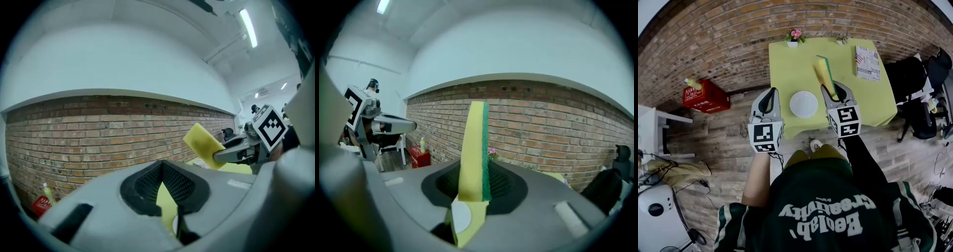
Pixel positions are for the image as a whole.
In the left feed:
Give the 3D distance separating the sponge @ [204, 143] and point [151, 112].
54.6 cm
Compute the depth of the sponge @ [204, 143] in camera coordinates.
19.1 cm
Depth of point [179, 97] from the viewer?
67.0 cm
